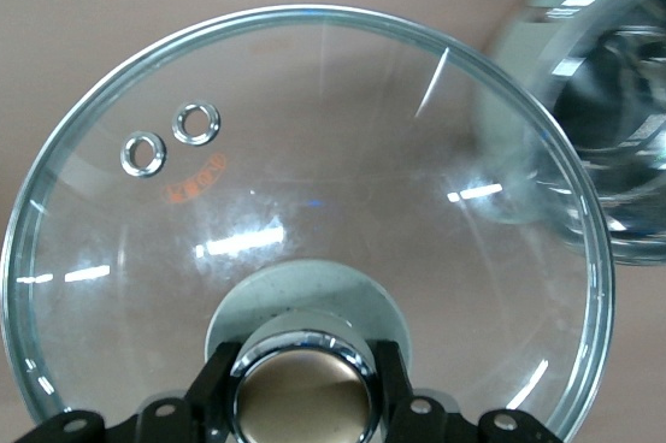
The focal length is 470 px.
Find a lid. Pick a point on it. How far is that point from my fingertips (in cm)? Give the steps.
Where the fingertips would meet: pixel (306, 365), depth ≈ 16.4 cm
Lid: pixel (227, 189), depth ≈ 20.8 cm
Ahead = object depth - fingertip depth = 20.8 - 16.4 = 4.4 cm
Right of the fingertips ≈ -3.8 cm
Down from the fingertips ≈ -6.2 cm
Straight-line distance = sqrt(ahead^2 + right^2 + down^2) = sqrt(4.4^2 + (-3.8)^2 + (-6.2)^2) = 8.5 cm
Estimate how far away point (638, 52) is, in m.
0.366
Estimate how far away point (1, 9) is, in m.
0.442
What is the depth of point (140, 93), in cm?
18.9
